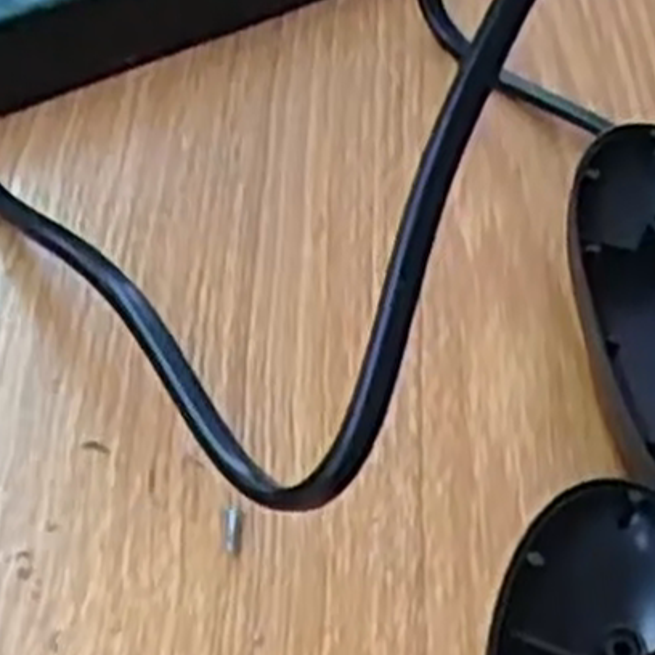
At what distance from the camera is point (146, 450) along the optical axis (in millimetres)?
199

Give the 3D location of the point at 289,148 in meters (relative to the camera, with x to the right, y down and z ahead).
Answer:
(-0.007, -0.035, 0.245)

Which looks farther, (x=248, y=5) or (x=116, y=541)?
(x=248, y=5)

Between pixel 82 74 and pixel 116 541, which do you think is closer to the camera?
pixel 116 541

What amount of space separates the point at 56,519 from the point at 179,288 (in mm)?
50

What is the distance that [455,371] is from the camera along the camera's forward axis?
0.216m

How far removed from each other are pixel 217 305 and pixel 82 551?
5.1 cm

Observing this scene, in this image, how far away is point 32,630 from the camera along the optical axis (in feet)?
0.590

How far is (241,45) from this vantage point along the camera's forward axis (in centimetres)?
26.3

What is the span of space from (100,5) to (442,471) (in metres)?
0.110

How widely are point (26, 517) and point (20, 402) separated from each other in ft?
0.069

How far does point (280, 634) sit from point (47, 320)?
68 mm

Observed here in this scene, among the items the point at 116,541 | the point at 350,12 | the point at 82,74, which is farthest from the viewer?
the point at 350,12

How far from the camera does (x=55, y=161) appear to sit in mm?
237

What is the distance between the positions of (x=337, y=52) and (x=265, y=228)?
0.179ft

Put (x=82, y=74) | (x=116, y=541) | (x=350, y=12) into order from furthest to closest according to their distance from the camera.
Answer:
1. (x=350, y=12)
2. (x=82, y=74)
3. (x=116, y=541)

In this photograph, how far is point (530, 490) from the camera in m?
0.204

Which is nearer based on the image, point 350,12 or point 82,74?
point 82,74

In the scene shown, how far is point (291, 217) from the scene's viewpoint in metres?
0.233

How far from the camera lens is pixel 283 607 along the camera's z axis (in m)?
0.186

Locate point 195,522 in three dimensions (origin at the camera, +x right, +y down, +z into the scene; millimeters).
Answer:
(-20, 29, 192)

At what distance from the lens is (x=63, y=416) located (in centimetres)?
20.2

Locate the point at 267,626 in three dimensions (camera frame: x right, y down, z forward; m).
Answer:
(-0.009, 0.042, 0.184)
